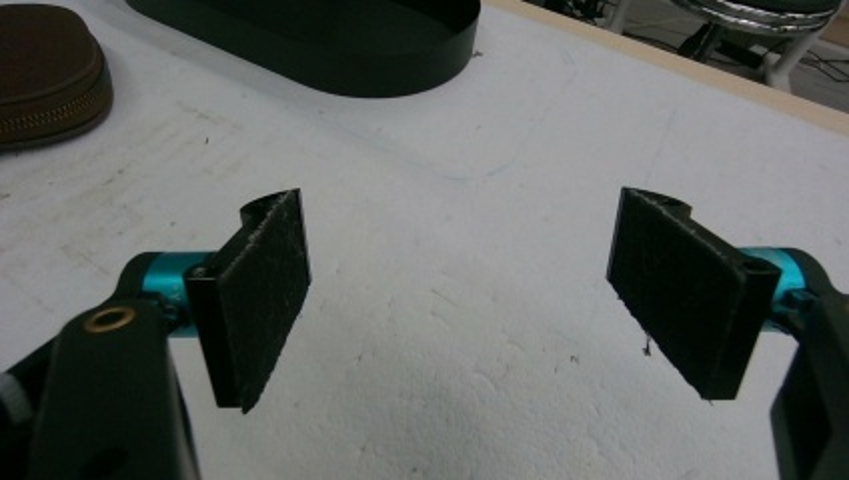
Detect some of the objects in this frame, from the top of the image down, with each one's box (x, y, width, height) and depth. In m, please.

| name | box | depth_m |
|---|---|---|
| black oval tray | [128, 0, 353, 98] | 0.308 |
| brown leather case | [0, 4, 112, 148] | 0.216 |

